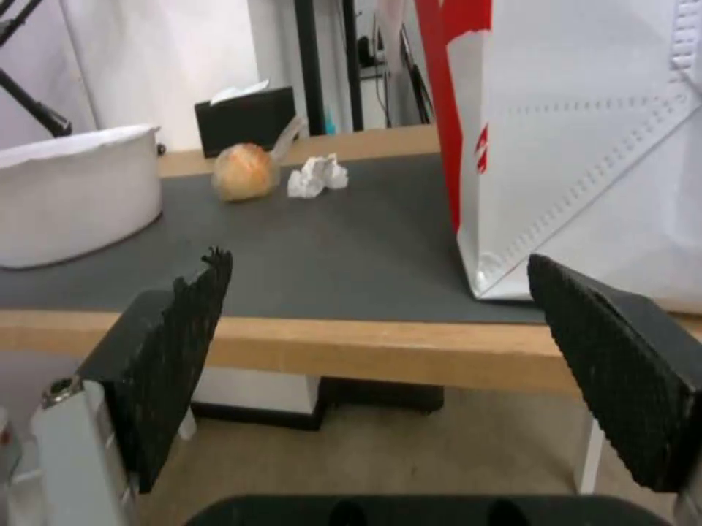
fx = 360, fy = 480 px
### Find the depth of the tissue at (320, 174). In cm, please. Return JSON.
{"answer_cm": 49.2}

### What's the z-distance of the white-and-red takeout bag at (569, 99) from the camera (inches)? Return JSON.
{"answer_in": 7.8}

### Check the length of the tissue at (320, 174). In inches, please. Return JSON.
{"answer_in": 3.3}

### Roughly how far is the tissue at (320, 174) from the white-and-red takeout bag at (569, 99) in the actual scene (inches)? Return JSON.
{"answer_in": 13.3}

